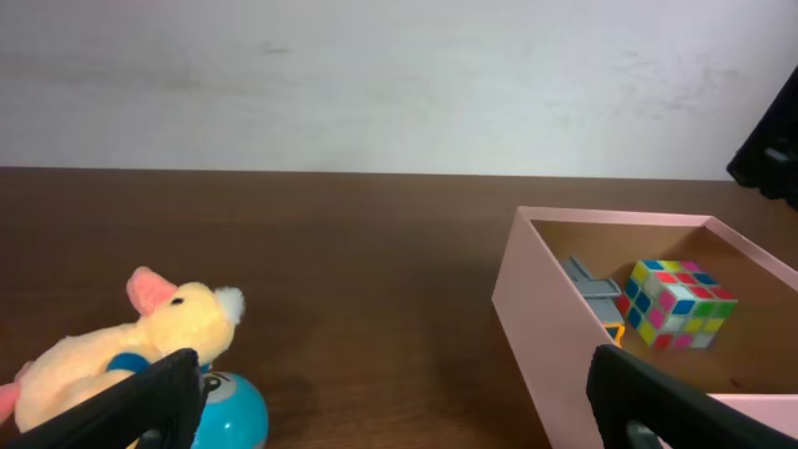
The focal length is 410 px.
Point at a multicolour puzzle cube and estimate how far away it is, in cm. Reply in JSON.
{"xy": [675, 303], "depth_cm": 33.3}
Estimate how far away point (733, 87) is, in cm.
69.1
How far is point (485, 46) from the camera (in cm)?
58.5
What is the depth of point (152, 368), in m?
0.080
